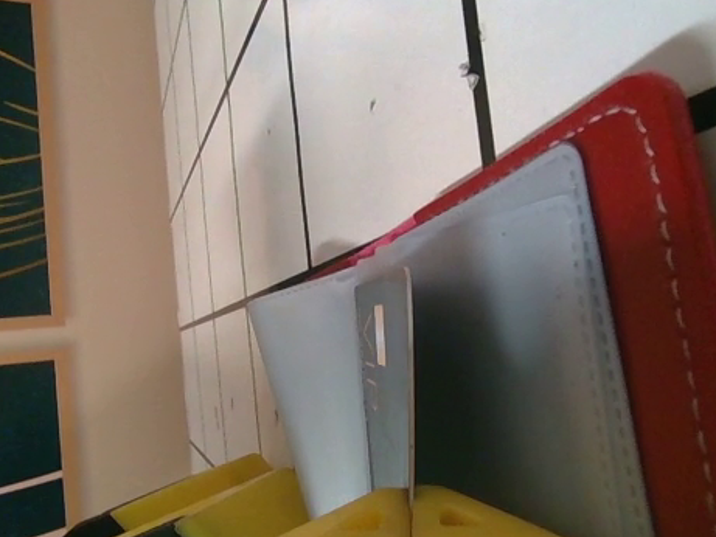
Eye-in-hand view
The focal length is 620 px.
Which of the point at (625, 483) or the point at (294, 402) is the shorter distance from the camera?
Answer: The point at (625, 483).
Report the depth value at the point at (121, 205).
Answer: 62.2 centimeters.
what is distance of the point at (14, 239) to the camera
Answer: 59.3 centimeters.
Answer this for the image: the point at (502, 469) closer to the camera than the point at (221, 28)?
Answer: Yes.
Find the depth of the point at (177, 190).
Answer: 51.0 centimeters.
How far is it from the point at (221, 28) over to the point at (294, 402)?
Answer: 21.2 centimeters.
how far is it the point at (625, 483) to the point at (121, 205)
Answer: 62.1 centimeters.
